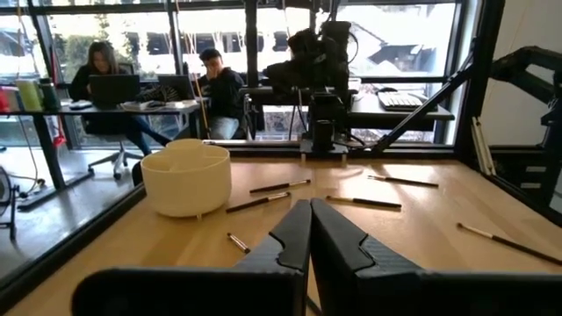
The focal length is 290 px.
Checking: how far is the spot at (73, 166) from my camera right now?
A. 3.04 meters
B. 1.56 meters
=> A.
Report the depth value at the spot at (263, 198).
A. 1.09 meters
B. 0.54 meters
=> B.
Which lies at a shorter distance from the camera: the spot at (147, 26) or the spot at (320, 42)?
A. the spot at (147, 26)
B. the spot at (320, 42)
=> B.
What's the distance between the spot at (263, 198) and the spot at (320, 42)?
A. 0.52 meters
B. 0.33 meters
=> B.
